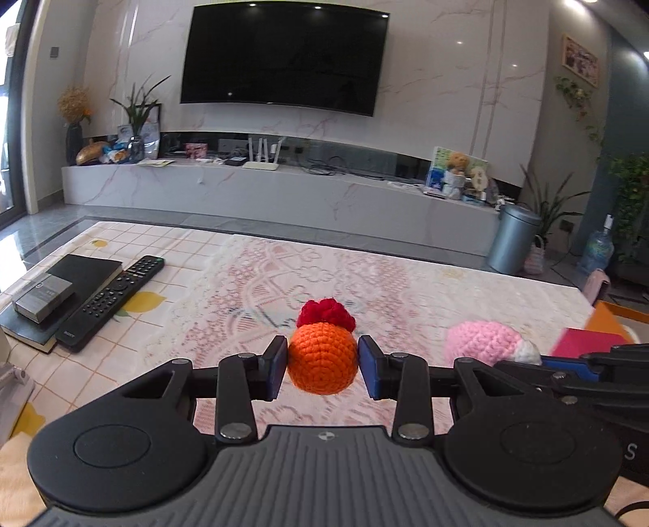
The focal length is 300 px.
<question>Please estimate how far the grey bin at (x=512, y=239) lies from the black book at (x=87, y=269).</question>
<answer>About 1863 mm</answer>
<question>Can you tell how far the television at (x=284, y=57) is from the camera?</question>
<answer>About 1411 mm</answer>
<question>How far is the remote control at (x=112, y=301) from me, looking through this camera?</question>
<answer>About 319 mm</answer>
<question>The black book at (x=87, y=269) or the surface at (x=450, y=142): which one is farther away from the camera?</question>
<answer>The surface at (x=450, y=142)</answer>
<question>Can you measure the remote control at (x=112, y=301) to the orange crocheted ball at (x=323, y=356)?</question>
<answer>About 329 mm</answer>
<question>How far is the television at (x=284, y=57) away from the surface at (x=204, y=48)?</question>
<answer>About 517 mm</answer>
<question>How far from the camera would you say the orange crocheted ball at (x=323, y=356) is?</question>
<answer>About 136 mm</answer>
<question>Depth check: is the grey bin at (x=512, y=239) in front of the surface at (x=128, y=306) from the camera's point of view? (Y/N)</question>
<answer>N</answer>
